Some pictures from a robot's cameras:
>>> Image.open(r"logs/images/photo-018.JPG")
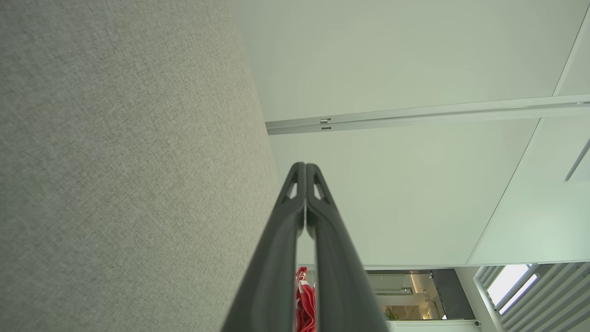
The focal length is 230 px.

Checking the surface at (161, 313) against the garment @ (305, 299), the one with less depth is the surface at (161, 313).
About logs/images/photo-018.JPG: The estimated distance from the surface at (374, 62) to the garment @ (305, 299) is 65.6 cm.
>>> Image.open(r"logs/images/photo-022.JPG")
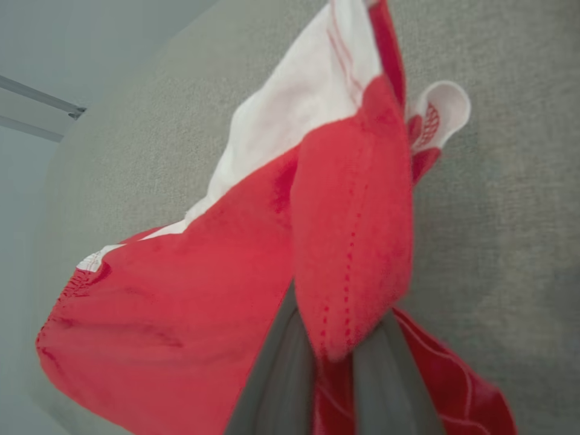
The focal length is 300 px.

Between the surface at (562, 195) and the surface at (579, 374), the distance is 5.4 cm.
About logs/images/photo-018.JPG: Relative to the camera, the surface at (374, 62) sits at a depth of 64.6 cm.
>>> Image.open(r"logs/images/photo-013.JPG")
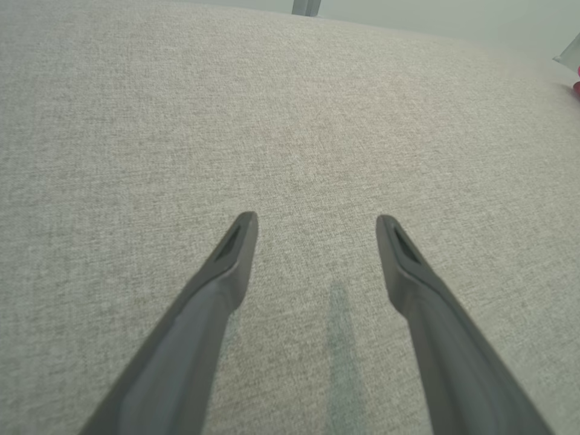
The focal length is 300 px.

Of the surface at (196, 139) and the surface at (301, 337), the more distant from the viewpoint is the surface at (196, 139).
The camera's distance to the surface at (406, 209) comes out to 16.0 cm.
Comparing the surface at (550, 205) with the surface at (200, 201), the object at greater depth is the surface at (550, 205).
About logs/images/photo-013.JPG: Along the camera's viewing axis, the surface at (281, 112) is 18.2 cm out.
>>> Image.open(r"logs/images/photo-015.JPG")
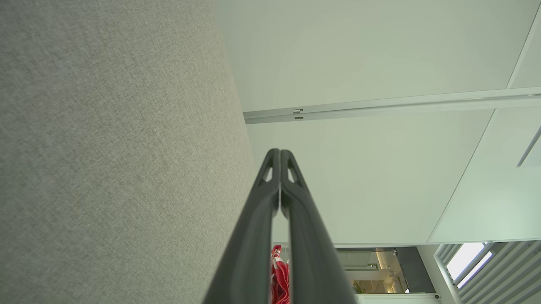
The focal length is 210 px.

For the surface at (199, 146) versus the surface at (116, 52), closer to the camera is the surface at (116, 52).
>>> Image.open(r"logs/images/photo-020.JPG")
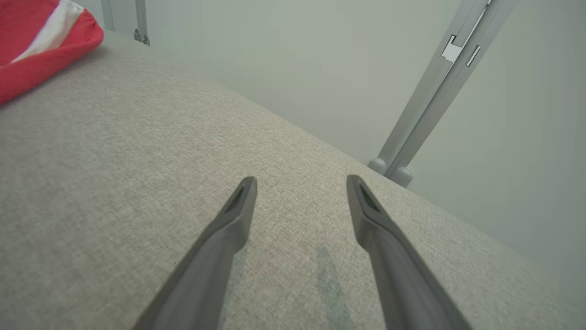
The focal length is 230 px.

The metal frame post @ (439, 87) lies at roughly 39.4 cm from the camera.
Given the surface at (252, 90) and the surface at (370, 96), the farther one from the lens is the surface at (252, 90).
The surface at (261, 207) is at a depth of 13.1 cm.
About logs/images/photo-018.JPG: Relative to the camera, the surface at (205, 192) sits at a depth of 22.6 cm.
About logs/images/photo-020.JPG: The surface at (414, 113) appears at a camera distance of 43.0 cm.
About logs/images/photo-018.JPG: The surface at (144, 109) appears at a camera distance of 15.9 cm.
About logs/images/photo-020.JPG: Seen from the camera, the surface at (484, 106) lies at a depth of 36.9 cm.
